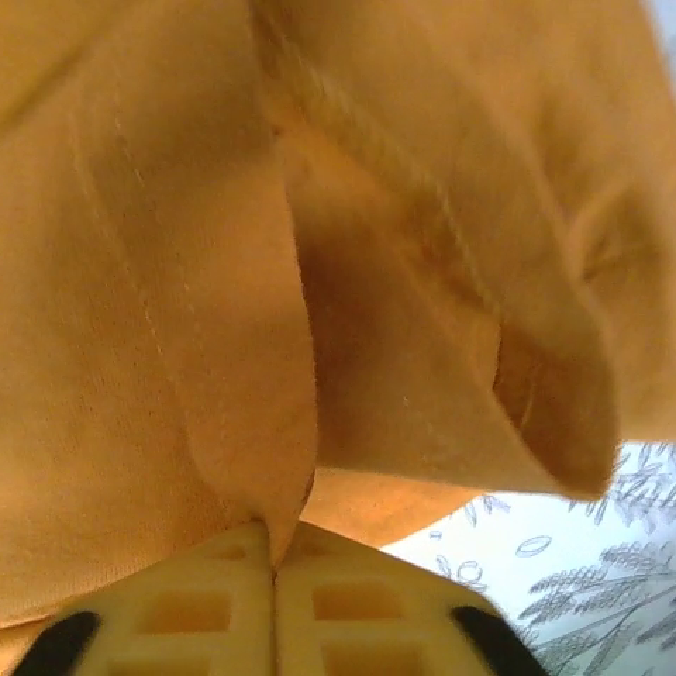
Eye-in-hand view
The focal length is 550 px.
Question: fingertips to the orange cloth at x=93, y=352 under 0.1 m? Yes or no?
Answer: Yes.

